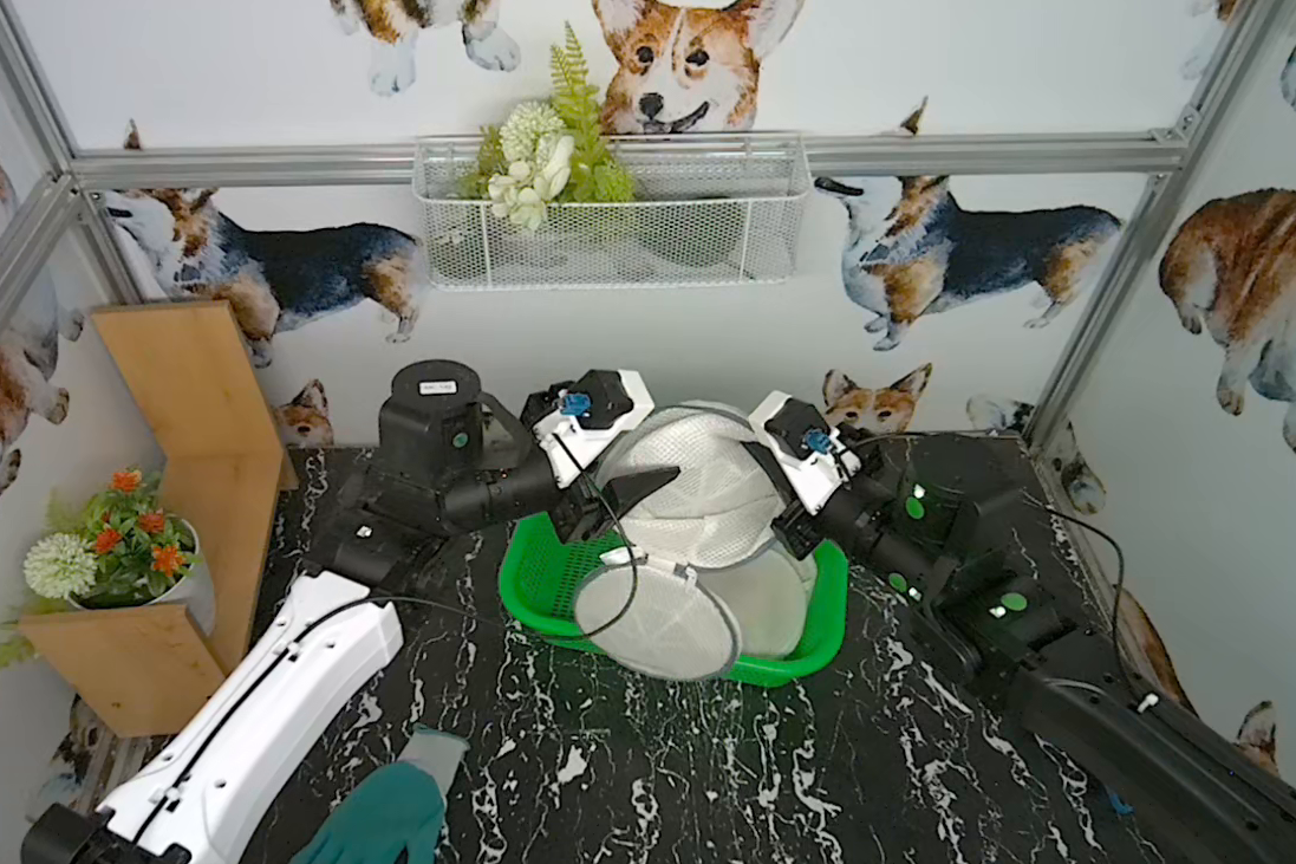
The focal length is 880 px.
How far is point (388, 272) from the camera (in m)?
1.064
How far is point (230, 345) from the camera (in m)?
1.002
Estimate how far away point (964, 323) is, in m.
1.146
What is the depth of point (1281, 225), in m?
0.857
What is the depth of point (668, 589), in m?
0.757
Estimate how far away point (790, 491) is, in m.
0.673
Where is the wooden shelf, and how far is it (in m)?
(197, 388), 1.050 m
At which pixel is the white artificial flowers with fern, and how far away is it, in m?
(540, 156), 0.807 m
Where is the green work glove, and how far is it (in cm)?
(386, 810), 91.1 cm
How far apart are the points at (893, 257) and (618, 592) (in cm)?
59.4
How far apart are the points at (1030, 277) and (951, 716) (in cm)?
55.2
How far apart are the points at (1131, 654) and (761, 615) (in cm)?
47.3
